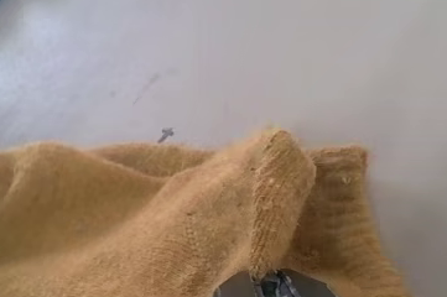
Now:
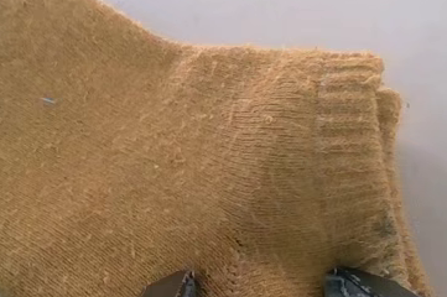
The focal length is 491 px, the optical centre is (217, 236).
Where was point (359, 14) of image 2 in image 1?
[346, 84]
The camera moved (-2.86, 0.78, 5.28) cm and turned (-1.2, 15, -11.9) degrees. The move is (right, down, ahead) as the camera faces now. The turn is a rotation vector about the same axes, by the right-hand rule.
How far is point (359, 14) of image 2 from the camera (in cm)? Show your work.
In image 1: (346, 84)
Lens distortion: small
Corrected for the turn = (346, 84) rotated by (1.2, -15, 11.9) degrees = (244, 95)
Disparity in x = 244 - 359 = -115 px
Pixels from centre = 244 - 217 = 27 px
Depth = (focal length · move right - pixels from centre · move ahead) / disparity = (491 · (-2.86) - 27 · 5.28) / (-115) = (-1404.26 - 142.56) / (-115) = -1546.82 / (-115) = 13.5 cm
